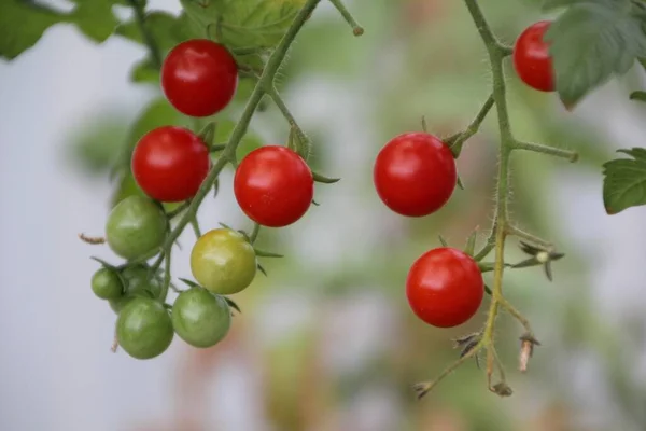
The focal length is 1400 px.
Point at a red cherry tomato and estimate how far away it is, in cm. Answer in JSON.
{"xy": [415, 174], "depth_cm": 40.1}
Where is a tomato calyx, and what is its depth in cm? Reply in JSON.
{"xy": [215, 294], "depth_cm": 43.0}
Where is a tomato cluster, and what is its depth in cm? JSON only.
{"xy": [182, 181], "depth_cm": 43.2}
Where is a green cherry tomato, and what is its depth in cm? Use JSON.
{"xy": [223, 261], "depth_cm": 41.5}
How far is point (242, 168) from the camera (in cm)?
41.0
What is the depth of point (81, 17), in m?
0.49
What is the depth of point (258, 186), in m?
0.40
